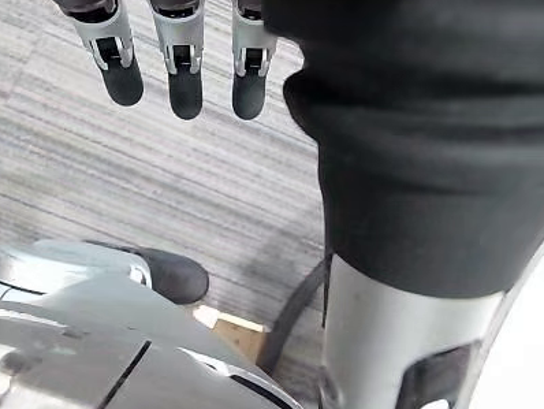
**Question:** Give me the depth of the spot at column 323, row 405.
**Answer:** 9.5 centimeters

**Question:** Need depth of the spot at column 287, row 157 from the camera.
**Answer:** 61.3 centimeters

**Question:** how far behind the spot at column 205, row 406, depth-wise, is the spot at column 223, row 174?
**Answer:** 46.9 centimeters

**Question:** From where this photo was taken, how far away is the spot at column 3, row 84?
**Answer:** 53.3 centimeters

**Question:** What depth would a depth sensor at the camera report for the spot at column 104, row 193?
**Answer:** 53.9 centimeters

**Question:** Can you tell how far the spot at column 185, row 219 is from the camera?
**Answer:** 55.9 centimeters

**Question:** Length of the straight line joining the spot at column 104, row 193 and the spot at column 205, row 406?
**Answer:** 47.8 centimeters

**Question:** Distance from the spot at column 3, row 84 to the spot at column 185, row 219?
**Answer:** 30.8 centimeters

